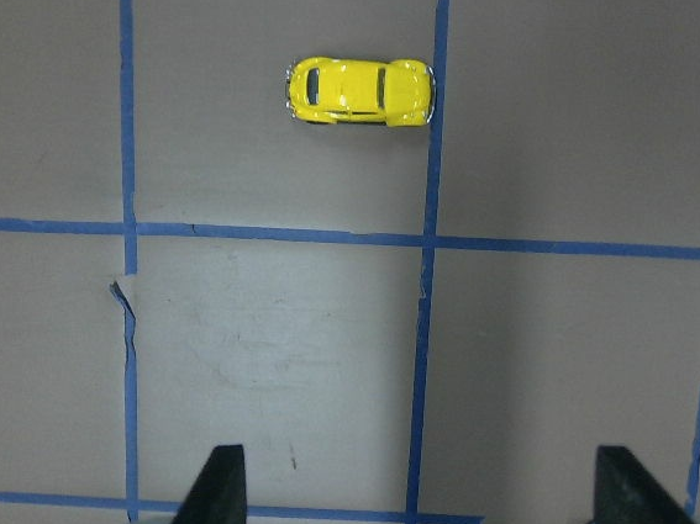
- camera range to the spot at pixel (409, 393): 47.8 cm
- the spot at pixel (151, 499) observed depth: 49.8 cm
- the spot at pixel (558, 117) depth estimate: 44.7 cm
